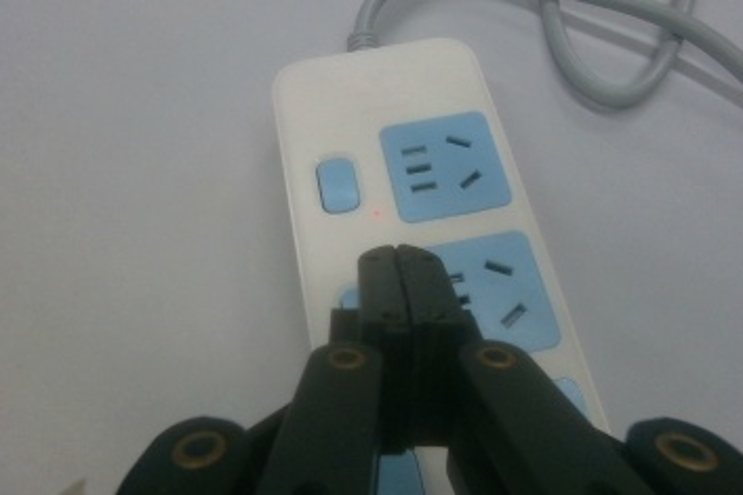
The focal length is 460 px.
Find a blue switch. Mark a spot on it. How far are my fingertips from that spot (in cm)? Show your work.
Where the fingertips would meet: pixel (391, 279), depth ~ 11.2 cm
Blue switch: pixel (335, 173), depth ~ 14.0 cm
Ahead = object depth - fingertip depth = 14.0 - 11.2 = 2.8 cm
Right of the fingertips ~ -1.5 cm
Down from the fingertips ~ -3.1 cm
Distance = sqrt(ahead**2 + right**2 + down**2) = sqrt(2.8**2 + (-1.5)**2 + (-3.1)**2) = 4.4 cm
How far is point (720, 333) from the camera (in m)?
0.150
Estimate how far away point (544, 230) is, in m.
0.163
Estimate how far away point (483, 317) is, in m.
0.123
